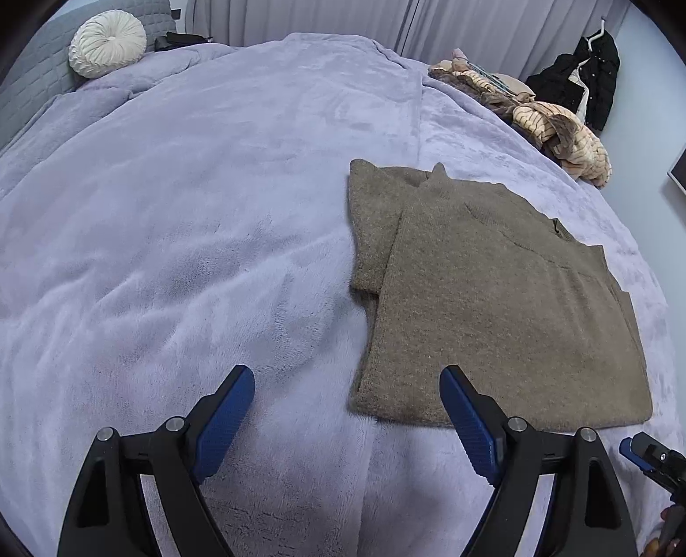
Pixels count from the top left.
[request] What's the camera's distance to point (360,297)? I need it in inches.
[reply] 7.3 inches
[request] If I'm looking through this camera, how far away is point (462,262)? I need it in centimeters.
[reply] 20.9 centimeters
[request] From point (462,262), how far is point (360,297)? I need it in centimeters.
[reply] 9.4 centimeters
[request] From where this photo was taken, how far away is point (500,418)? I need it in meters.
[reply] 0.069 meters
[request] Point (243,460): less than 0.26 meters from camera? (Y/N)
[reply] Y
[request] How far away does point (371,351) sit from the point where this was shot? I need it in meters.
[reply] 0.153 meters
